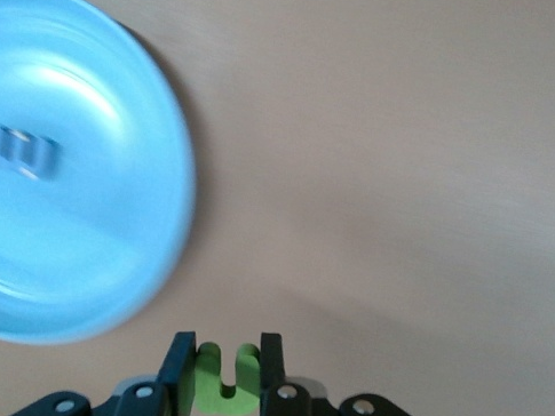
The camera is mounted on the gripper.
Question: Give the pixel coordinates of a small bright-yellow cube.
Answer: Can't see any small bright-yellow cube

Question: I want to know how far the green letter is from the camera. Give it in inches. Number only.
Answer: 6.0

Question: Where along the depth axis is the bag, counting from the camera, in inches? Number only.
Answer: No bag in view

